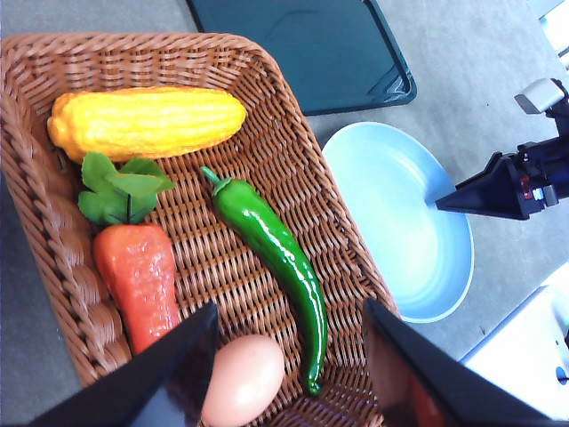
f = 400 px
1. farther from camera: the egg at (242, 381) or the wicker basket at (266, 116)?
The wicker basket
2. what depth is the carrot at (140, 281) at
0.23 m
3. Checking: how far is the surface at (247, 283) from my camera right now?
0.30 m
